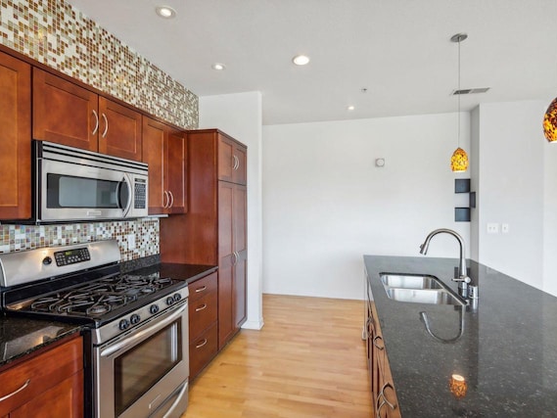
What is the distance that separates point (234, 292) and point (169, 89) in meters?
2.20

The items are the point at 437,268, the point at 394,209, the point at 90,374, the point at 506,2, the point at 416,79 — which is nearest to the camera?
the point at 90,374

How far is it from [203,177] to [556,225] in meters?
4.46

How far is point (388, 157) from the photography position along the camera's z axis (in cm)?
431

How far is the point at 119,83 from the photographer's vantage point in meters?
2.40

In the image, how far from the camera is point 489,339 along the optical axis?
45.6 inches

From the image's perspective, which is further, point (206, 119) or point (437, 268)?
point (206, 119)

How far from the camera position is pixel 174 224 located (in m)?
2.81

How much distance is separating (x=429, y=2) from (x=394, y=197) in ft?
9.10

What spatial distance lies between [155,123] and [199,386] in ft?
7.00

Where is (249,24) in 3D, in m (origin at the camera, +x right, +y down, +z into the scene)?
(-0.22, -1.35, 2.16)

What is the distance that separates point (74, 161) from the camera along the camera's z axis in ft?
5.37

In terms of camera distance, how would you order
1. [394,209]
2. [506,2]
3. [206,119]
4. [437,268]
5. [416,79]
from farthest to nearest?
[394,209]
[206,119]
[416,79]
[437,268]
[506,2]

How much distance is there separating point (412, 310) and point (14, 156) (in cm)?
205

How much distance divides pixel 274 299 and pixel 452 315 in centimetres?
335

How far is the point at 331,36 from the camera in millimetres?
2273

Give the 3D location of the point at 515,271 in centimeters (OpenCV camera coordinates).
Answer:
(300, 79, 369)

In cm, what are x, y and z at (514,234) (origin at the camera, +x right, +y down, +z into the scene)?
(300, 32, 370)

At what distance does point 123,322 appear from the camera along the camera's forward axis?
150 cm

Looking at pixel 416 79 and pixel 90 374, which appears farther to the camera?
pixel 416 79

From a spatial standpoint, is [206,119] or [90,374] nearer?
[90,374]

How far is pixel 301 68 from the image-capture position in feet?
9.19

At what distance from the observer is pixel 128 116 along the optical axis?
2.09m
